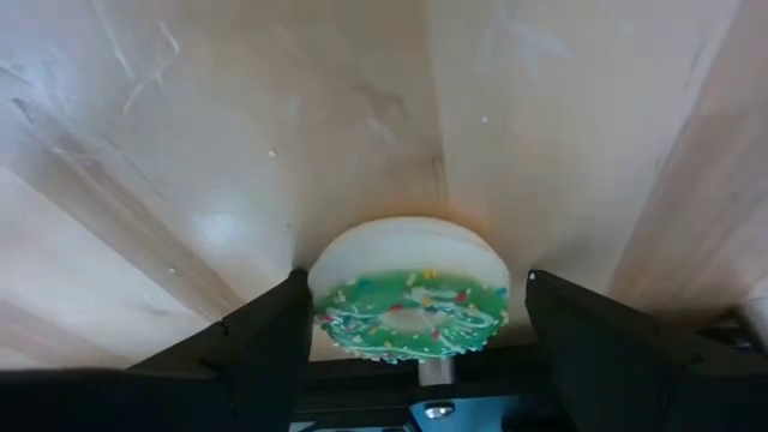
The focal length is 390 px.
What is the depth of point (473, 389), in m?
0.124
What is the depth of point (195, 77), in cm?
6.3
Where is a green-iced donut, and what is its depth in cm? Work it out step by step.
Position in the image: (409, 313)
Opposite edges: (319, 322), (506, 307)
Apparent size = √((506 - 319)² + (322 - 307)²) = 188 px
Physical size ≈ 4.7 cm
Distance = focal length · physical size / apparent size = 390 · 4.7 / 188 = 9.8 cm
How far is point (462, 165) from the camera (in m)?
0.076
